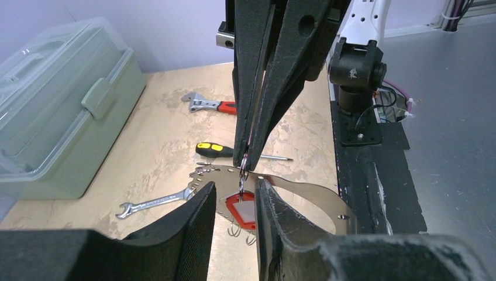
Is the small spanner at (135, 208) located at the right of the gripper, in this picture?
no

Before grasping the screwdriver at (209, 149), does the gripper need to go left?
yes

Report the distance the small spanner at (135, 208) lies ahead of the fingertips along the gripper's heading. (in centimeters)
14.8 cm from the fingertips.

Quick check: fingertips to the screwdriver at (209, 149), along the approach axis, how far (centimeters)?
24.7 cm from the fingertips.

